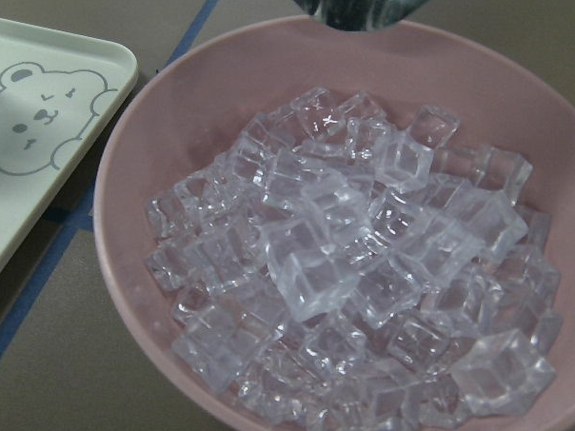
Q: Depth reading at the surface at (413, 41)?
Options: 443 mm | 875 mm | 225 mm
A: 225 mm
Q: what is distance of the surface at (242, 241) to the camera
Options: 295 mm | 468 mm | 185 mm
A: 185 mm
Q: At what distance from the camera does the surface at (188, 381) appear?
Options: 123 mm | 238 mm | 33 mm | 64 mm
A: 123 mm
